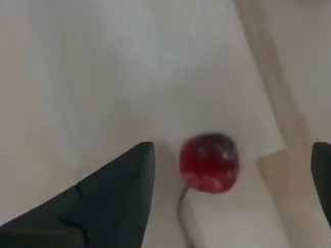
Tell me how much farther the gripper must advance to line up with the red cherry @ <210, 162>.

~1.2 centimetres.

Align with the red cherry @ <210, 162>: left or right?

Left.

